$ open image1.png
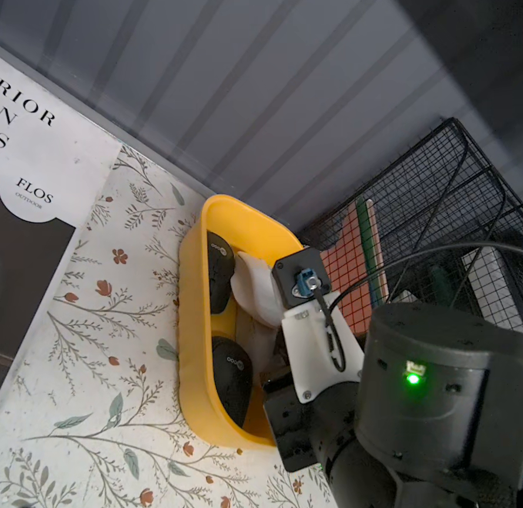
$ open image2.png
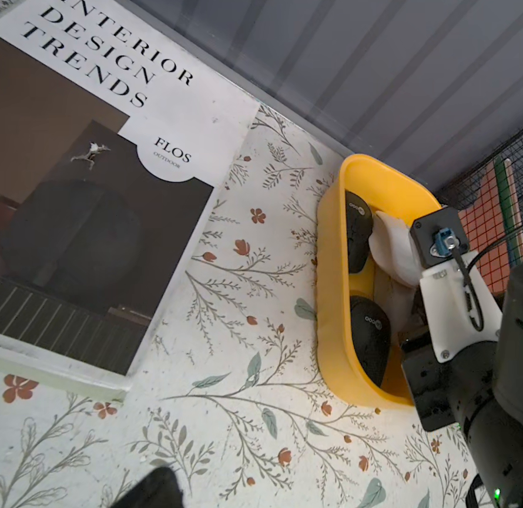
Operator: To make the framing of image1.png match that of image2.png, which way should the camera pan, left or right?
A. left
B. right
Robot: A
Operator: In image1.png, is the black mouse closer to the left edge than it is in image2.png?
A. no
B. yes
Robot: B
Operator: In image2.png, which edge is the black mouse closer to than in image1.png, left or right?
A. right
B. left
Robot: A
